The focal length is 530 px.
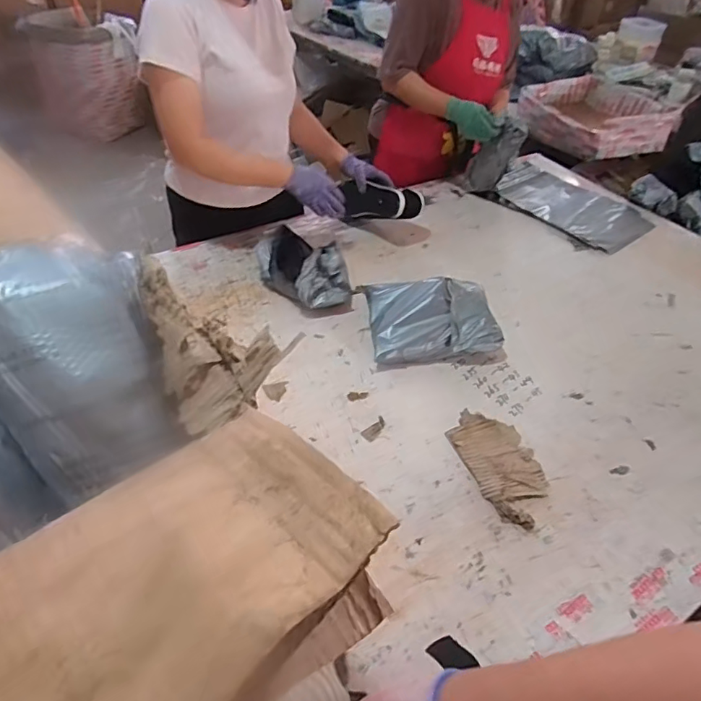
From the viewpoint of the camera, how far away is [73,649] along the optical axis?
227 millimetres

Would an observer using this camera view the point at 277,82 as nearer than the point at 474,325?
No

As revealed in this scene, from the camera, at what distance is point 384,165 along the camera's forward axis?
5.590ft

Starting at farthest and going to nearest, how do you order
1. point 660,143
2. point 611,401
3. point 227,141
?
point 660,143 → point 227,141 → point 611,401

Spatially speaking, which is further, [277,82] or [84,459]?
[277,82]

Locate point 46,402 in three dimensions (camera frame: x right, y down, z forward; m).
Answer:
(-0.207, 0.035, 0.358)

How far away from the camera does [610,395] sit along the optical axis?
1.025 m

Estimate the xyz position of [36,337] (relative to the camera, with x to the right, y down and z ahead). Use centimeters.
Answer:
(-22.0, -0.9, 36.9)

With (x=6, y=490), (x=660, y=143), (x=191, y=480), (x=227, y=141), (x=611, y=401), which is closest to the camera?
(x=191, y=480)

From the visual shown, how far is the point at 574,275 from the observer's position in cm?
132.4

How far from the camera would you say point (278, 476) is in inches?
11.20

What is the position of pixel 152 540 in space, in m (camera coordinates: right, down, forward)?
(-0.098, 0.095, 0.262)

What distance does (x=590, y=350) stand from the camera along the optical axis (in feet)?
3.636

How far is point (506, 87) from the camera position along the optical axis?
164.8 cm

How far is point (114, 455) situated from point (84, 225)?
2.439 m

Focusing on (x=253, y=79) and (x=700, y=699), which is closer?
(x=700, y=699)

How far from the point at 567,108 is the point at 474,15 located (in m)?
0.968

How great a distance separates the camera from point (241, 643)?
0.707 feet

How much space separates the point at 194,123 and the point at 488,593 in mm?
1049

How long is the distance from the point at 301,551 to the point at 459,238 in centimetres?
132.7

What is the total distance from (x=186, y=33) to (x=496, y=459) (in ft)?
3.341

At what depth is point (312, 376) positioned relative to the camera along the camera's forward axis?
40.08 inches

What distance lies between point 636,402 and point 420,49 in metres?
1.073
